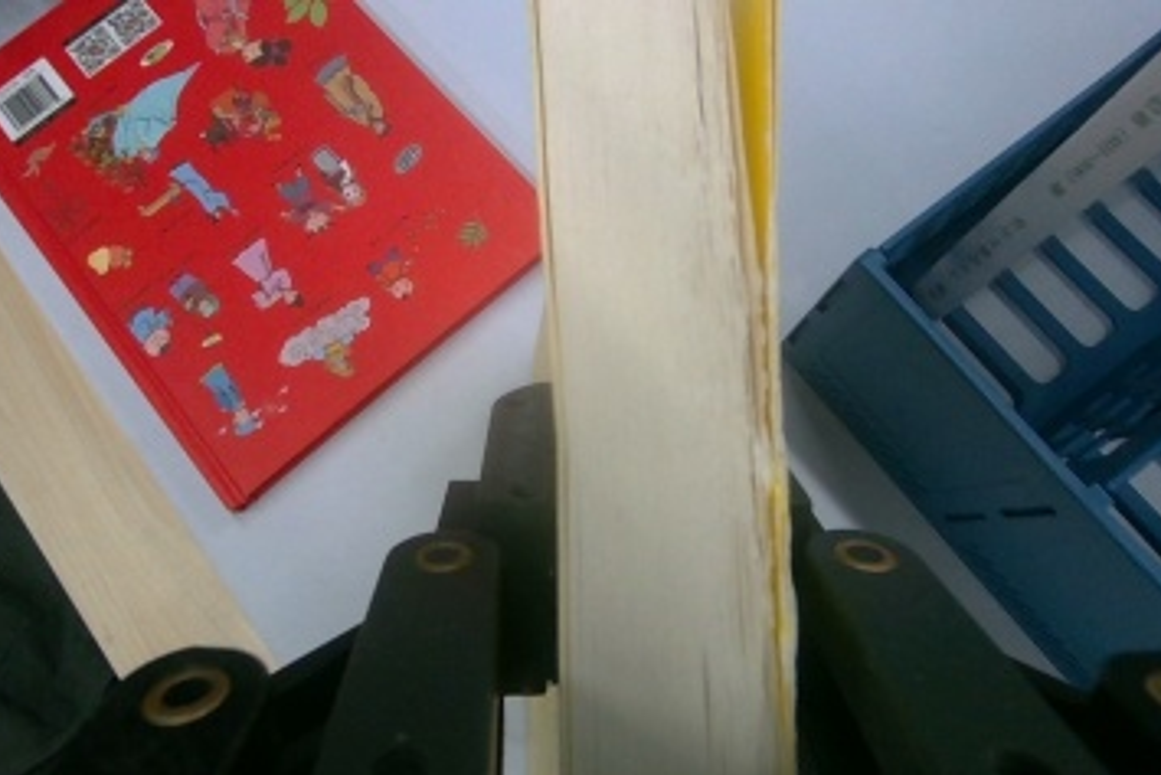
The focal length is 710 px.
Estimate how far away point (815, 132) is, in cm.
29.9
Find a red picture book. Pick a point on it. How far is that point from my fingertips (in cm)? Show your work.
Where the fingertips would meet: at (601, 434), depth ≈ 11.2 cm
Red picture book: at (273, 207), depth ≈ 29.7 cm
Forward = object depth − fingertip depth = 29.7 − 11.2 = 18.5 cm
Right of the fingertips ≈ -12.3 cm
Down from the fingertips ≈ -8.4 cm
Straight-line distance = √(forward² + right² + down²) = √(18.5² + (-12.3)² + (-8.4)²) = 23.8 cm
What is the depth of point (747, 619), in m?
0.068
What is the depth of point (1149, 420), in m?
0.197
